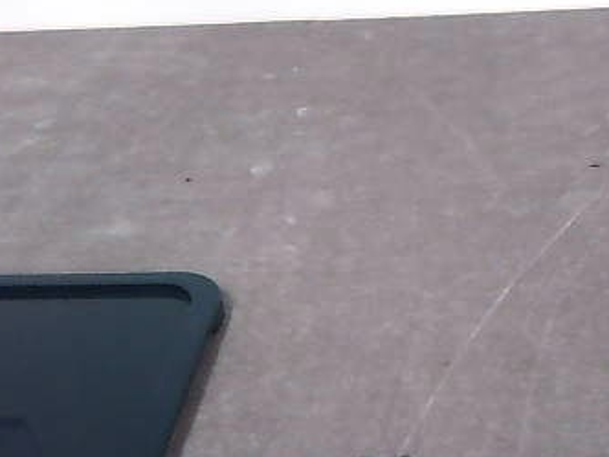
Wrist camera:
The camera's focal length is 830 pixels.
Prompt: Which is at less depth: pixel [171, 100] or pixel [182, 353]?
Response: Pixel [182, 353] is closest.

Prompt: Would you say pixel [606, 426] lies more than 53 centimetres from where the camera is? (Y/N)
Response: N

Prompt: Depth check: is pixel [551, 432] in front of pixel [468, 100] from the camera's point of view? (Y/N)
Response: Y

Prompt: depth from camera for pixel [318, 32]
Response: Roughly 67.4 centimetres from the viewpoint.

